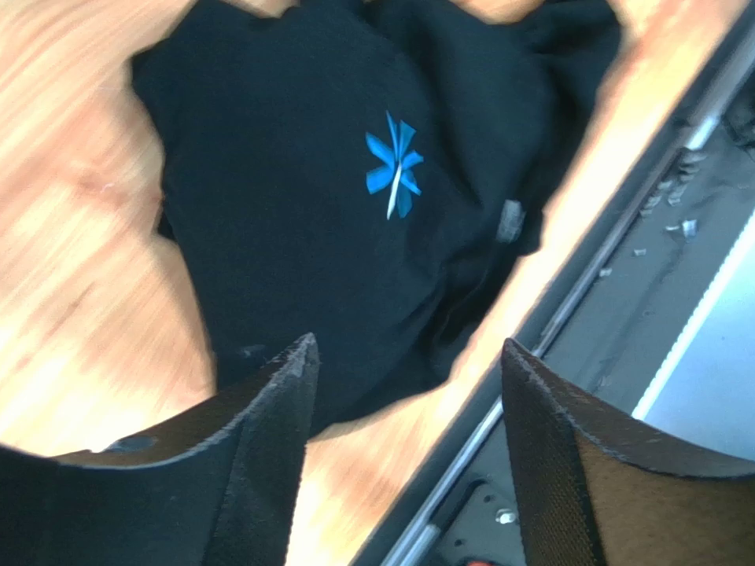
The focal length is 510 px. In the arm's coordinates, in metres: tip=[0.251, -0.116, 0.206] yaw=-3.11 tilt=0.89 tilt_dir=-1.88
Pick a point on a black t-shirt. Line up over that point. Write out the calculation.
Black t-shirt: at (370, 124)
Going straight down, the gripper lands at: (302, 305)
Gap right in the image ≈ 0.039 m
Gap up in the image ≈ 0.109 m
Image right, in the arm's axes = (cos(yaw), sin(yaw)) = (cos(-3.11), sin(-3.11)) = (-1.000, -0.032)
Image up, in the arm's axes = (-sin(yaw), cos(yaw)) = (0.032, -1.000)
Move = gap right × image right + gap up × image up = 0.039 × (-1.000, -0.032) + 0.109 × (0.032, -1.000) = (-0.036, -0.110) m
Target = tip + move = (0.251, -0.116) + (-0.036, -0.110) = (0.215, -0.226) m
Distance to move = √((-0.036)² + (-0.110)²) = 0.116 m
Lined up already (within 0.02 m)? 0.116 ≥ 0.02, so no
